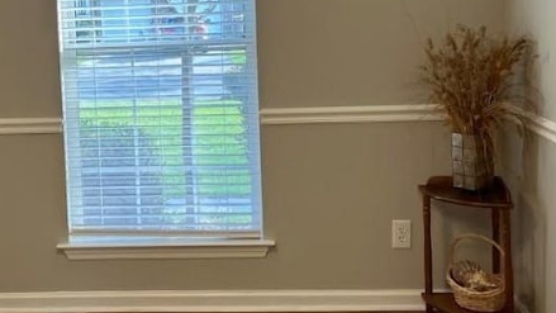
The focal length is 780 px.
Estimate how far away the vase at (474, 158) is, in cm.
301.8
